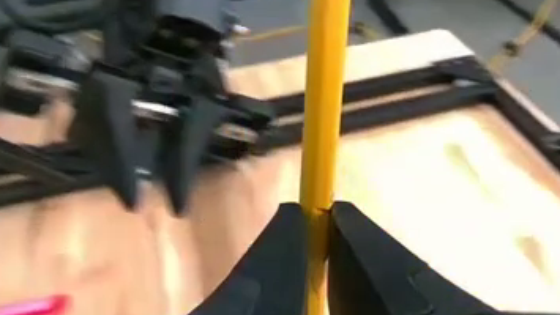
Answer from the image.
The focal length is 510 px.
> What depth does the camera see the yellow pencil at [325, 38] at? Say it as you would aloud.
nine centimetres
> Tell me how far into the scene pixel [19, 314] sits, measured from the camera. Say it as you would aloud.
forty-three centimetres
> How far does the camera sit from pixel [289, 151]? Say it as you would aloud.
fifty-eight centimetres
